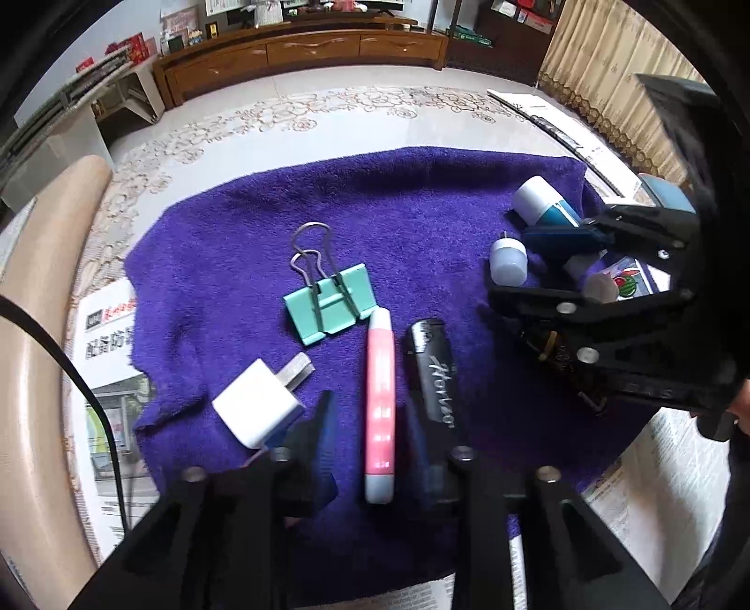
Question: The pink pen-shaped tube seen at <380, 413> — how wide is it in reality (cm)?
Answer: 1.3 cm

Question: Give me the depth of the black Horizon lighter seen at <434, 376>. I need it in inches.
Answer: 4.9 in

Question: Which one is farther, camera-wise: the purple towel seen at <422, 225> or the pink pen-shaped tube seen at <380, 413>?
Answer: The purple towel

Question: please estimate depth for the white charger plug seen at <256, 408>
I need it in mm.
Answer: 101 mm

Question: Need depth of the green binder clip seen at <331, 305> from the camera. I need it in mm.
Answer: 134 mm

